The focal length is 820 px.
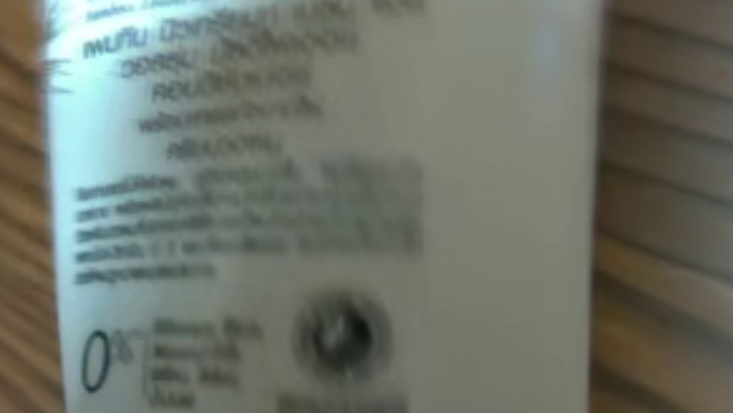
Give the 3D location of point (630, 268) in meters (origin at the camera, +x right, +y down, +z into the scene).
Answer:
(0.031, 0.007, 0.097)

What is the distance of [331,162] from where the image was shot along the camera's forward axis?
0.240ft

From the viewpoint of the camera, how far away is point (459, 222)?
0.075 metres

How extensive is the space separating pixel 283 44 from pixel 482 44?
0.018m

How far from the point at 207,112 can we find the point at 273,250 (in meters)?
0.014

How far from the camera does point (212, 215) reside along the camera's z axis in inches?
2.91

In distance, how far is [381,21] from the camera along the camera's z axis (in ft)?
0.244

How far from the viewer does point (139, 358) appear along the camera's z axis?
7.5cm

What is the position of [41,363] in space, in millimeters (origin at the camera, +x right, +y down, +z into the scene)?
(-49, 24, 121)

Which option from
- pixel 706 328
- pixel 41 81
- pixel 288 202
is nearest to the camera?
pixel 288 202

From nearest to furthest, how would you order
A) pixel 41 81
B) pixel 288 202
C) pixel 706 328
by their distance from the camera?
pixel 288 202, pixel 706 328, pixel 41 81

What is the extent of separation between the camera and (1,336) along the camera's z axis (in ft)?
0.404

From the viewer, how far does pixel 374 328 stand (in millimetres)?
73

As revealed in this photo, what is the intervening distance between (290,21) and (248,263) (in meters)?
0.022

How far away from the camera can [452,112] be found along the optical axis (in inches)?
2.97

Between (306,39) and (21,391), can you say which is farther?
(21,391)

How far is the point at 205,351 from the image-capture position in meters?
0.073

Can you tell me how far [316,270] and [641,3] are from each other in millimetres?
52

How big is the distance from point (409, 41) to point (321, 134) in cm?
1.2

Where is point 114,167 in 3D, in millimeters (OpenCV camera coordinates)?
(-25, -4, 79)

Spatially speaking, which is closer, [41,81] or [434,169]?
[434,169]

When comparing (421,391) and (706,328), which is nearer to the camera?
(421,391)

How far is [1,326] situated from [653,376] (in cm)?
9.4
